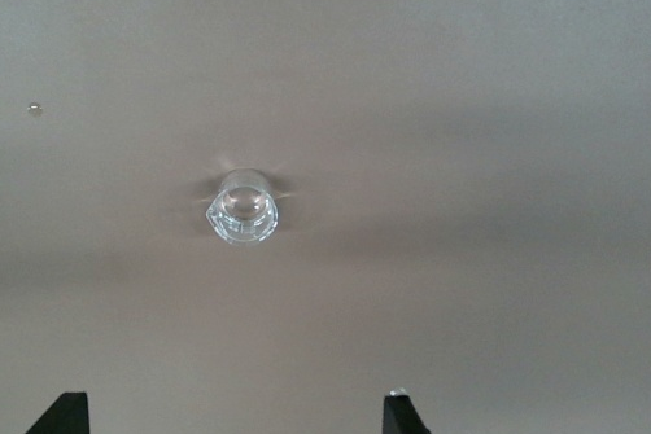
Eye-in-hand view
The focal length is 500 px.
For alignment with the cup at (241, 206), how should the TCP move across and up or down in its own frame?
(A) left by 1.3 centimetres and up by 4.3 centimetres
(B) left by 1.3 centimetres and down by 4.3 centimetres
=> A
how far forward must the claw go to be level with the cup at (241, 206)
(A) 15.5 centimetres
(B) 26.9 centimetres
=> B
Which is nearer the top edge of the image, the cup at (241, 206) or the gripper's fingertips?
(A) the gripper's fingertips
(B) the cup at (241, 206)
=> B
